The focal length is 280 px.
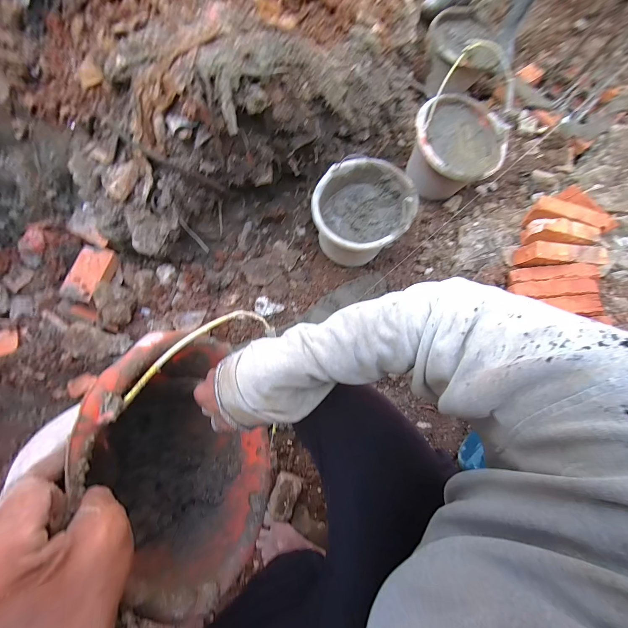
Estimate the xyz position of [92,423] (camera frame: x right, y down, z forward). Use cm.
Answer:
(-17.6, 8.7, 22.2)

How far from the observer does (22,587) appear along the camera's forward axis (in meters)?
0.14

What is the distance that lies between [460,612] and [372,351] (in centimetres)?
18.6

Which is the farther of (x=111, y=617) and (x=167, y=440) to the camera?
(x=167, y=440)

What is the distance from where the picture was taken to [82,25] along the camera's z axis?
72.7 centimetres

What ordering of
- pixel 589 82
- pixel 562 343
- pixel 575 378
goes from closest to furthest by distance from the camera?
1. pixel 575 378
2. pixel 562 343
3. pixel 589 82

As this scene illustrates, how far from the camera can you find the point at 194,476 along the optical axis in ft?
1.38

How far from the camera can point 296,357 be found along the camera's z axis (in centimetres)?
27.8

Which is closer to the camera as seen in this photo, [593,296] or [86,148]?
[593,296]

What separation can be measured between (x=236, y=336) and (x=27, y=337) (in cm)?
53.8

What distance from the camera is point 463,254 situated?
0.78m

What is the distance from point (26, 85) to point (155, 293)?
0.65 m

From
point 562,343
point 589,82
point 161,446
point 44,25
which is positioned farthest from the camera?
point 589,82

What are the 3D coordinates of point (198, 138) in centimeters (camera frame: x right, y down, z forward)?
(-26.1, -39.7, 63.0)

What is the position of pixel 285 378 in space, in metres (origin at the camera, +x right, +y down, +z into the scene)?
(-0.029, 0.065, 0.280)

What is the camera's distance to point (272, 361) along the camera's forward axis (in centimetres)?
28.2

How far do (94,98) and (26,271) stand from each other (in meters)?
0.57

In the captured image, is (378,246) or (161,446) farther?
(378,246)

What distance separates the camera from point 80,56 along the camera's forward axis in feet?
2.46

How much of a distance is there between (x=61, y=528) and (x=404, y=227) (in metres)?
0.72

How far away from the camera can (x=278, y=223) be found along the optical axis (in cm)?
87.5

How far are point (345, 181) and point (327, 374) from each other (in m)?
0.65

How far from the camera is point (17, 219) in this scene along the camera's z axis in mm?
896
